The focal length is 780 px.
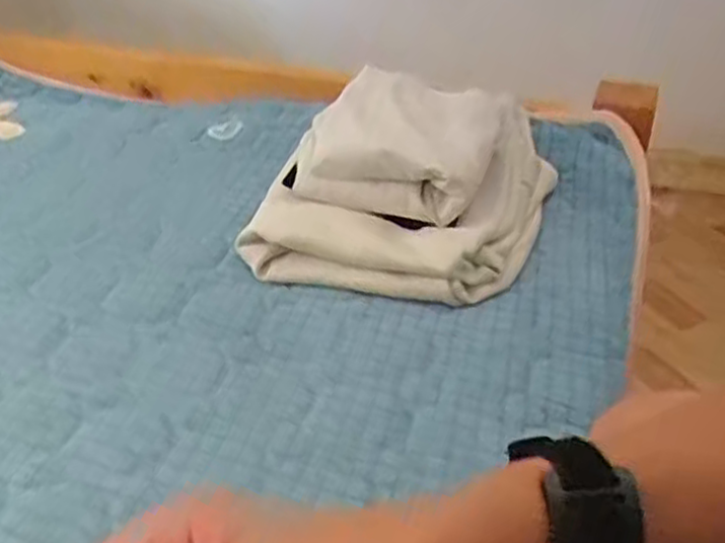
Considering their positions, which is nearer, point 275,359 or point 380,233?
point 275,359

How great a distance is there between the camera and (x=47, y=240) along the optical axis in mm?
758

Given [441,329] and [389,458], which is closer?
[389,458]

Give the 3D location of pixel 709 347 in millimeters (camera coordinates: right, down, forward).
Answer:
(570, 126, 1278)

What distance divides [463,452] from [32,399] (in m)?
0.32

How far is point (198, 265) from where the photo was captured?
71.3 cm

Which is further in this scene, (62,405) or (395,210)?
(395,210)

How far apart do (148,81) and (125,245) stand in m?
0.47

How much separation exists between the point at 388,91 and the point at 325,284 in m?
0.20

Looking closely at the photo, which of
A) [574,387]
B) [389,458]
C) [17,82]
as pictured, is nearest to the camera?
[389,458]

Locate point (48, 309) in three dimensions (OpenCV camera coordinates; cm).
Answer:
(-27.0, 3.3, 67.1)

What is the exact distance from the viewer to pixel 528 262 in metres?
0.72

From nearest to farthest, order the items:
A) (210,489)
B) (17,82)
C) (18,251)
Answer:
(210,489) < (18,251) < (17,82)

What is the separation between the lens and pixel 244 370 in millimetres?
601

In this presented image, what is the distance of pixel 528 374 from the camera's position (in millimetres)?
584

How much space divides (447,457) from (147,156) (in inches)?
21.22

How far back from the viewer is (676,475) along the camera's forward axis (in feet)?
1.05

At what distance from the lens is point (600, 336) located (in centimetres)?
62.4

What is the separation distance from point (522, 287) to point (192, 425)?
304mm

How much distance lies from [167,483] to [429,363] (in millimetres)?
212

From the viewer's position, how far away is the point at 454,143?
80.6 cm

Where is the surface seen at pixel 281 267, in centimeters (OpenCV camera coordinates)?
(-7.2, -0.3, 69.3)

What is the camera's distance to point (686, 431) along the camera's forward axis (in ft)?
1.05
